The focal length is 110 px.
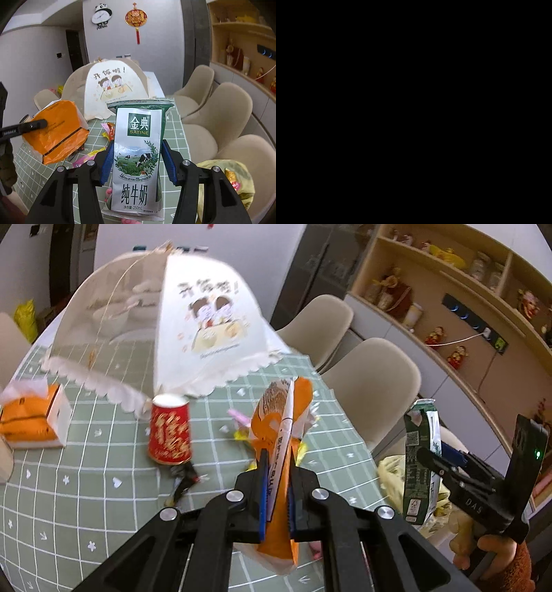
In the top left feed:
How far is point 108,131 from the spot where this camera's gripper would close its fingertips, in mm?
232

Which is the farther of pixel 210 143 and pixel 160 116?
pixel 210 143

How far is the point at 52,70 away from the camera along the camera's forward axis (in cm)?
179.6

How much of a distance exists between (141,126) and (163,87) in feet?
6.820

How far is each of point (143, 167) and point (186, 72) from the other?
6.468 feet

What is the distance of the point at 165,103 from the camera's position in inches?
4.75

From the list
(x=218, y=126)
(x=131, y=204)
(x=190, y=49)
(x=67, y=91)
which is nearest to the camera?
(x=131, y=204)

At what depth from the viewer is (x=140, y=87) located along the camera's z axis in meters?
0.566

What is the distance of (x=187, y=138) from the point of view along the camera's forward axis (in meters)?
0.766

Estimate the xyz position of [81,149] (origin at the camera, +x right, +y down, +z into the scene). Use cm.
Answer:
(-21.3, 12.6, 34.5)

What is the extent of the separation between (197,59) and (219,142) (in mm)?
1167

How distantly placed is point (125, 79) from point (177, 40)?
1.671m

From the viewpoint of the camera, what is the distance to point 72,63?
267.5 centimetres

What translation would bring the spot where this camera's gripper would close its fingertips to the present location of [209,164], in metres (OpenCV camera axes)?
(0.207, 0.106, 0.109)

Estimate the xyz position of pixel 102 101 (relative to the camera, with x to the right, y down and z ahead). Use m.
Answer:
(-0.174, -0.070, 0.490)

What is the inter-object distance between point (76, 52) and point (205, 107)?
410.7 cm

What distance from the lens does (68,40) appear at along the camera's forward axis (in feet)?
7.276

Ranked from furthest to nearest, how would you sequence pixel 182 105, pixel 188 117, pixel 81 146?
pixel 182 105
pixel 188 117
pixel 81 146

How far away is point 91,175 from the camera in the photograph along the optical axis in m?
0.065

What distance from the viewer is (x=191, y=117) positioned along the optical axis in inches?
35.13

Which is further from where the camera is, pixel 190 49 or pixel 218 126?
pixel 190 49

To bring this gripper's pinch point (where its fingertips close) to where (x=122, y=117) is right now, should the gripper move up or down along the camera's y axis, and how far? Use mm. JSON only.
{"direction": "up", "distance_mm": 35}

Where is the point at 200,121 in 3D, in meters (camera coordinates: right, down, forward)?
(0.567, 0.054, 0.841)

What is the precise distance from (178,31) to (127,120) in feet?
6.820

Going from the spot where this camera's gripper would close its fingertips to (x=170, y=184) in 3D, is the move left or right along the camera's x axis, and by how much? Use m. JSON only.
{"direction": "right", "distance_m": 0.087}

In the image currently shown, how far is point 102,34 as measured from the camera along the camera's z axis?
55.94 inches

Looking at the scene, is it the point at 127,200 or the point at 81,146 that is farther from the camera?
the point at 81,146
